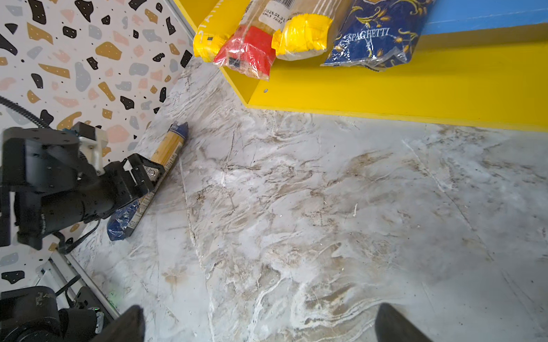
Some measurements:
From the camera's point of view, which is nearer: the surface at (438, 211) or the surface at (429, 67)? The surface at (438, 211)
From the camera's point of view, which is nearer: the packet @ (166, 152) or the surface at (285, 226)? The surface at (285, 226)
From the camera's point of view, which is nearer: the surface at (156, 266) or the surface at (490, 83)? The surface at (490, 83)
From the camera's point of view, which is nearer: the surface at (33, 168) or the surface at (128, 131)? The surface at (33, 168)
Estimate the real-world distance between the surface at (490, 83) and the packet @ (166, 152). Approx. 56.5 centimetres
